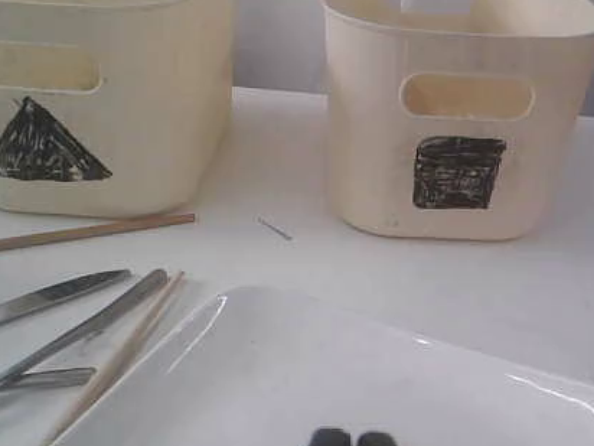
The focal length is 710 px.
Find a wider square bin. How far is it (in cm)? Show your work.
Position in the image: (462, 71)
Endpoints: (329, 105), (580, 105)
Size in pixels = 580 - 329 = 251 px
Real size ≈ 16.2 cm
Distance = focal length · real size / size in pixels = 710 · 16.2 / 251 = 45.8 cm
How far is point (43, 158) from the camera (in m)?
0.484
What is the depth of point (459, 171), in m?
0.473
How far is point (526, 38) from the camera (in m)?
0.414
